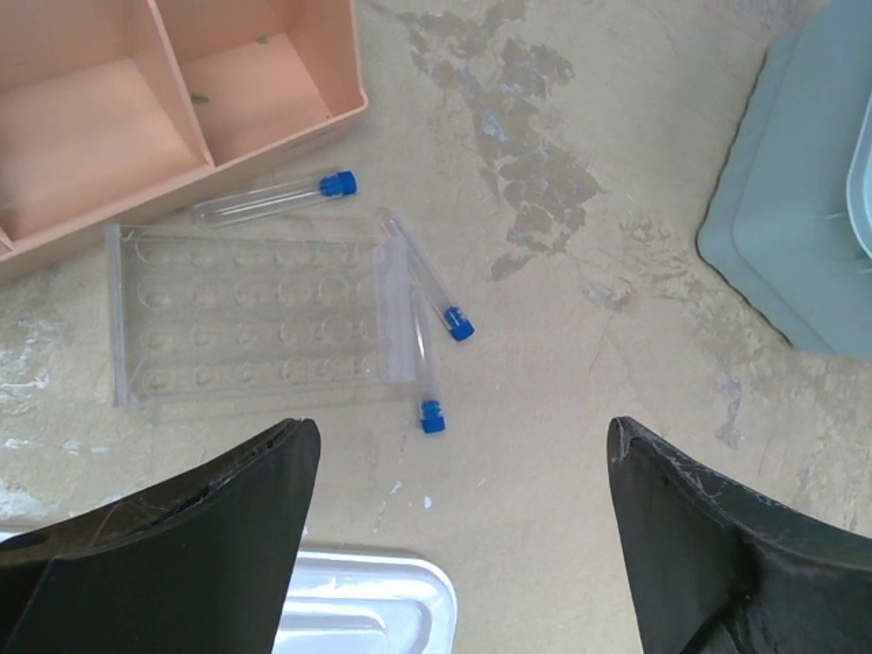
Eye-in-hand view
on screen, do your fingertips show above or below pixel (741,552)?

above

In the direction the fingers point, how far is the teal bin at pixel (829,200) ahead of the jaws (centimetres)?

21.7

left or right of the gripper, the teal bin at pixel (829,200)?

right

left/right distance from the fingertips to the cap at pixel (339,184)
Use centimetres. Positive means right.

-7.3

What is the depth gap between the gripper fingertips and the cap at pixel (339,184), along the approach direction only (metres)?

0.186

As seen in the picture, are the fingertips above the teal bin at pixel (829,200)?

no

